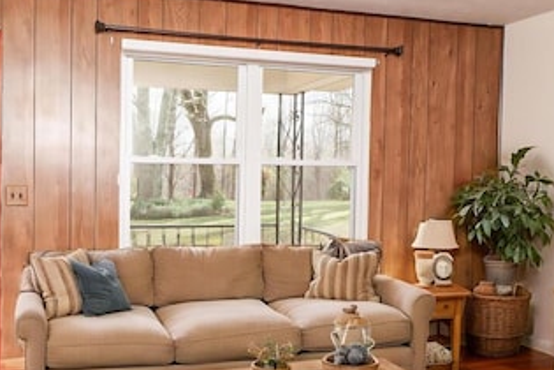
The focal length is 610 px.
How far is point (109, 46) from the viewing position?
4.07 metres

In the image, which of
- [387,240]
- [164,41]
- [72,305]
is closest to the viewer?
[72,305]

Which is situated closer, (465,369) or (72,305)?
(72,305)

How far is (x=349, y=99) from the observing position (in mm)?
4967

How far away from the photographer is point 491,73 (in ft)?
17.4

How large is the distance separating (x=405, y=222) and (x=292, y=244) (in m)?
0.94

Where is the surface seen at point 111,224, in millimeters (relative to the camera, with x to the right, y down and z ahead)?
(-1153, 276, 4128)

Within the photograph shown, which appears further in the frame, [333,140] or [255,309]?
[333,140]

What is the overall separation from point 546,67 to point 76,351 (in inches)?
157

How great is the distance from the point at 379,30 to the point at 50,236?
2.94 metres

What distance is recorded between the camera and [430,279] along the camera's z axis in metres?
4.60

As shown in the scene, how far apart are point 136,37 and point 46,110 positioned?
80 cm

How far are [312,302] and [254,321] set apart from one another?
61 cm

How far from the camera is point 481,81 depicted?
5272mm

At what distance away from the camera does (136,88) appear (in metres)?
4.28

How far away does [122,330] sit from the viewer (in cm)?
319

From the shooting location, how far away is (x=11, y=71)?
380 centimetres

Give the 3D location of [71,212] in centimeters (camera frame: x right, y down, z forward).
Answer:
(-140, 19, 400)

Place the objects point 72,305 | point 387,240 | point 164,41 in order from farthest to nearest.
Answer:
1. point 387,240
2. point 164,41
3. point 72,305

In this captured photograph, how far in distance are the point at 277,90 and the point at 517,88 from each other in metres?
1.99

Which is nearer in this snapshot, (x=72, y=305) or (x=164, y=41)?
(x=72, y=305)

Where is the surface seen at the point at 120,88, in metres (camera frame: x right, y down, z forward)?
(-1.09, -0.66, 4.12)

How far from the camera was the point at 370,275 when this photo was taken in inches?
165
